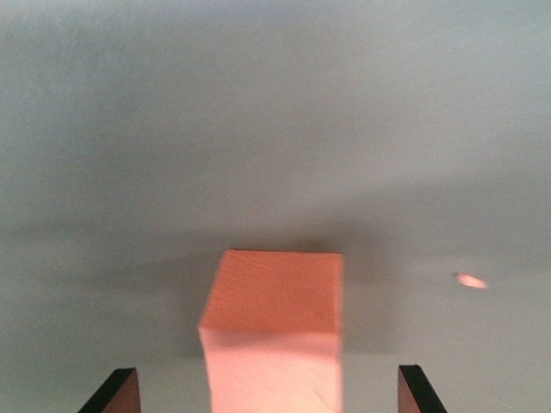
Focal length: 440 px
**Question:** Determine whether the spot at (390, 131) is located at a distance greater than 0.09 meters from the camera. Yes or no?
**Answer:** yes

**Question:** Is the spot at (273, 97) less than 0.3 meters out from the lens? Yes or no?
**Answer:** yes

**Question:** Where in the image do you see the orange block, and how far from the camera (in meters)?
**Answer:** (278, 342), 0.181 meters

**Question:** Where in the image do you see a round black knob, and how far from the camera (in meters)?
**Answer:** I don't see a round black knob.

